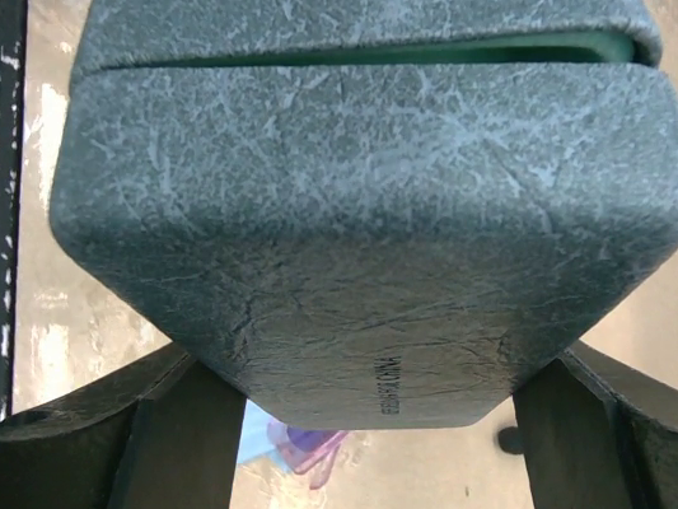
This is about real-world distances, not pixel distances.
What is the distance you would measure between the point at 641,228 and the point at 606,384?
46 mm

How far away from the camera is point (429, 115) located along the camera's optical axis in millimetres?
53

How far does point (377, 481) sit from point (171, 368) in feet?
1.03

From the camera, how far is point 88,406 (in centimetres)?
8.1

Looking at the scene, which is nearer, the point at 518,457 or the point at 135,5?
the point at 135,5

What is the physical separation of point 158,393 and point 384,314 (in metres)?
0.04

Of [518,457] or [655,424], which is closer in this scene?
[655,424]

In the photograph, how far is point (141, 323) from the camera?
356 mm

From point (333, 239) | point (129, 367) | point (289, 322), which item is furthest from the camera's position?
point (129, 367)

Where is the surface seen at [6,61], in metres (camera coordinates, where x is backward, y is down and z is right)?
(-0.349, -0.117, -0.201)

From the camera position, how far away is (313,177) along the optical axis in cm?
5.2

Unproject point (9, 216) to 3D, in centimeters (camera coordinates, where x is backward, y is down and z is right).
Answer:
(-34.2, -2.2, -19.5)

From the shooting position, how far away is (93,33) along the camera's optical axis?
6.1 centimetres

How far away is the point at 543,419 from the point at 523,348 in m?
0.03

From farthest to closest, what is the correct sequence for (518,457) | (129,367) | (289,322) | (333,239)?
(518,457), (129,367), (289,322), (333,239)

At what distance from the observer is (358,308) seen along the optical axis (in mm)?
69

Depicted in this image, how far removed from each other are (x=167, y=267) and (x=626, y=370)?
79 mm

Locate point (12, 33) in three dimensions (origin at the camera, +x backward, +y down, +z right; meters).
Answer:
(-0.351, -0.136, -0.200)

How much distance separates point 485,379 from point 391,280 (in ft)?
0.18

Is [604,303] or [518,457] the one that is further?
[518,457]

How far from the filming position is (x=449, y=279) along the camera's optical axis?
0.06 meters

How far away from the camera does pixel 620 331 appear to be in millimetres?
434

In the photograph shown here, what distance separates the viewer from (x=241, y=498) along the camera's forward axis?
1.174ft
